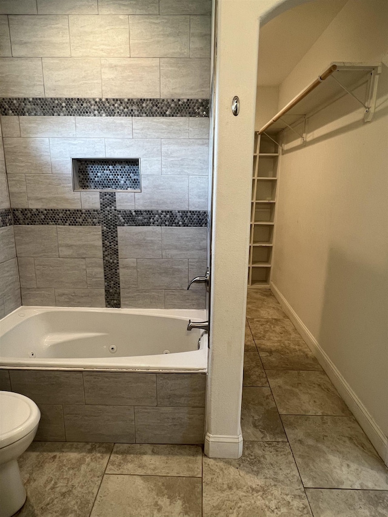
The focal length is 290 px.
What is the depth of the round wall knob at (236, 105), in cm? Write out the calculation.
Edge pixels: (235, 95), (235, 116)
Actual size ≈ 8.4 cm
Apparent size = 116 − 95 = 21 px
Distance = focal length × actual size ÷ apparent size = 290 × 8.4 ÷ 21 = 116.0 cm
